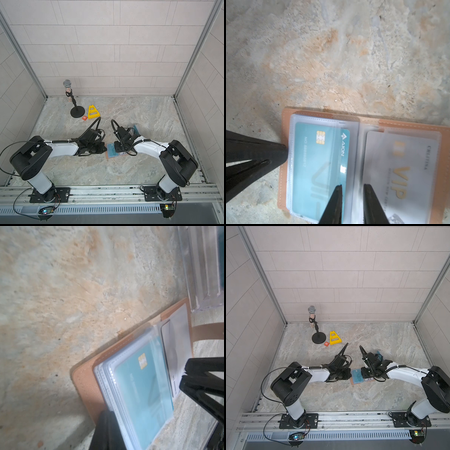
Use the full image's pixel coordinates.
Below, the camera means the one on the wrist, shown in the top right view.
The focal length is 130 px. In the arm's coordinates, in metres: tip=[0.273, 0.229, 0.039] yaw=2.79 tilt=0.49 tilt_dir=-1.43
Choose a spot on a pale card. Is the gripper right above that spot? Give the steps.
Pale card: pixel (402, 165)
Spot straight below the gripper: (361, 173)
Gap right in the image ≈ 0.037 m
Gap up in the image ≈ 0.012 m
Image right, in the arm's axes = (cos(yaw), sin(yaw)) = (cos(2.79), sin(2.79)) = (-0.939, 0.344)
Image up, in the arm's axes = (-sin(yaw), cos(yaw)) = (-0.344, -0.939)
Move = gap right * image right + gap up * image up = 0.037 * (-0.939, 0.344) + 0.012 * (-0.344, -0.939) = (-0.039, 0.001) m
New position = tip + move = (0.273, 0.229) + (-0.039, 0.001) = (0.234, 0.230) m
Distance to move = sqrt((-0.039)^2 + 0.001^2) = 0.039 m
Lined up (within 0.02 m)? 0.039 >= 0.02, so no
